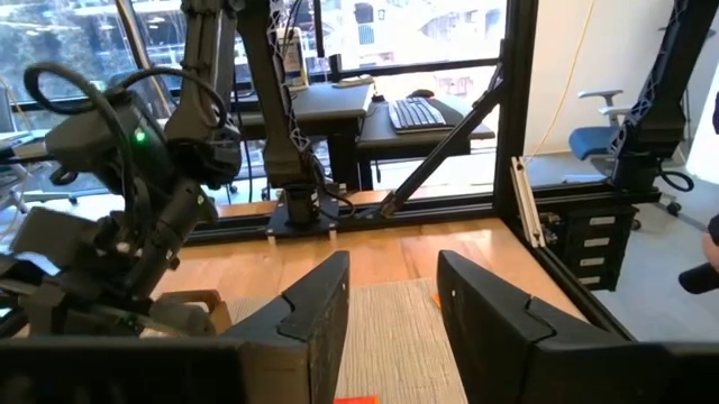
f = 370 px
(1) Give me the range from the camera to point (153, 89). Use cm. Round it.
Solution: It's about 252cm away.
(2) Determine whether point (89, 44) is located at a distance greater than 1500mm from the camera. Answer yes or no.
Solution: yes
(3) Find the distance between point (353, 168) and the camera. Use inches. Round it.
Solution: Roughly 38in.
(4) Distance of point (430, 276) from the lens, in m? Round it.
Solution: Looks like 0.51m.
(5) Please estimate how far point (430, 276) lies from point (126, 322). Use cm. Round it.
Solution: Around 36cm.
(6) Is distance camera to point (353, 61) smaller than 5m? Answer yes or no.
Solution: yes
